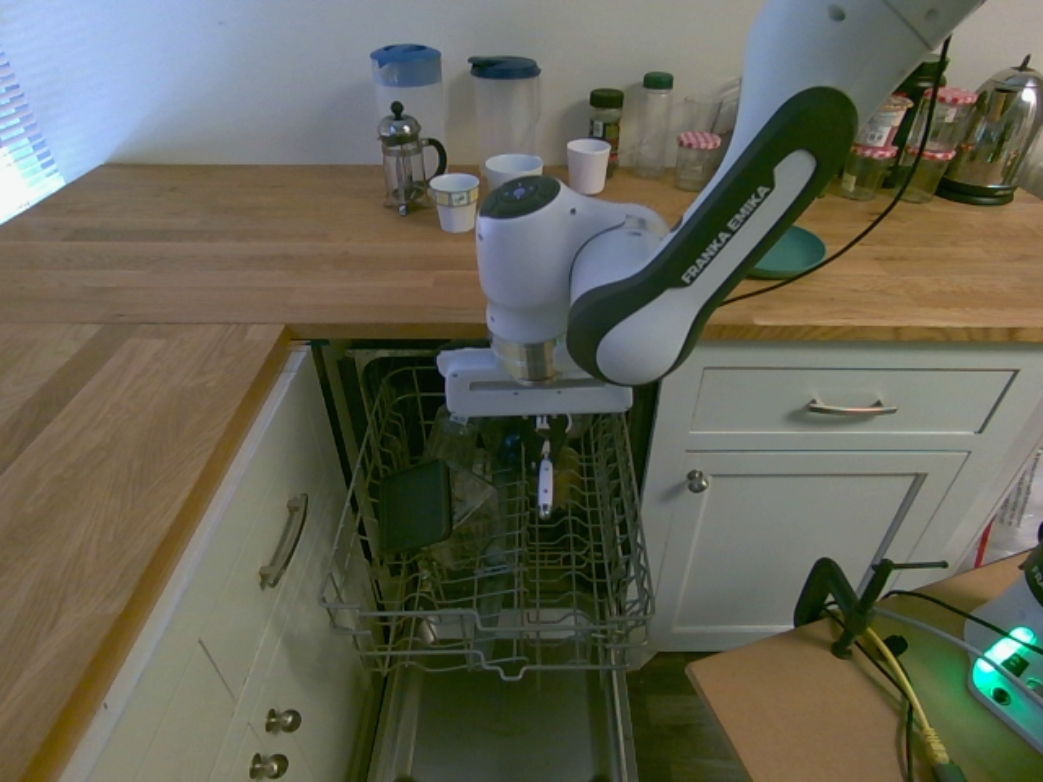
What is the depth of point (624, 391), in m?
0.668
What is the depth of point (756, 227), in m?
0.444
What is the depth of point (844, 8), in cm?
39.7
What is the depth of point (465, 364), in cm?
66.2
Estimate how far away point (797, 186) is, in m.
0.429
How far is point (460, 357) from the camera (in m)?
0.668
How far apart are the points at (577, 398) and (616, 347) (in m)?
0.198
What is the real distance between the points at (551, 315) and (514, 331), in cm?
3.8
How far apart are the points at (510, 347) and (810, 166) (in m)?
0.293
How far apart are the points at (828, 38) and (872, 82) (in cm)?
4.1
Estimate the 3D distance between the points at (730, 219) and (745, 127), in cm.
5.9
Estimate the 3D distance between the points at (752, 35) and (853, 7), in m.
0.070
